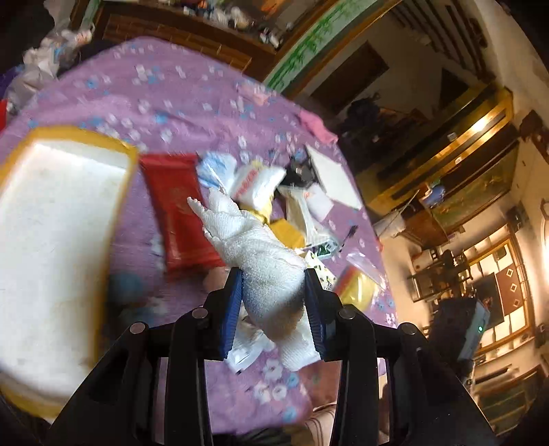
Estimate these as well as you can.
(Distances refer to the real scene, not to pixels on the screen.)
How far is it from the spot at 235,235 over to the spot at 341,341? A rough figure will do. Approximately 4 in.
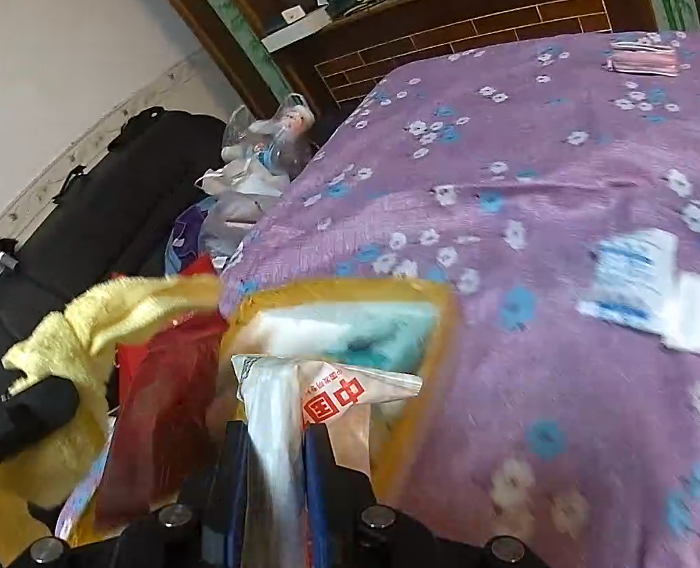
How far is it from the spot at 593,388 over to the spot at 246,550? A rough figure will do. Approximately 8 in.
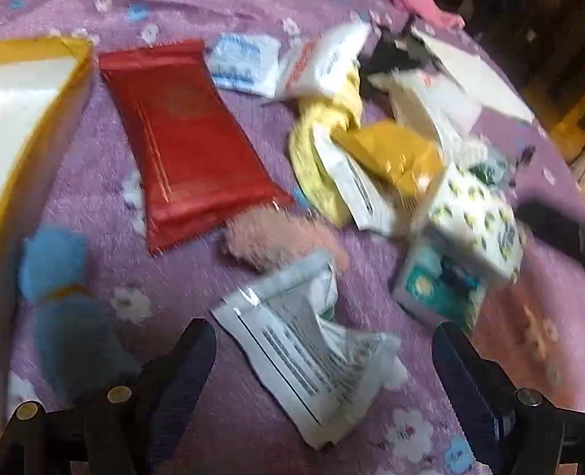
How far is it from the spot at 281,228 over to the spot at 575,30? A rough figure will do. Approximately 96 in.
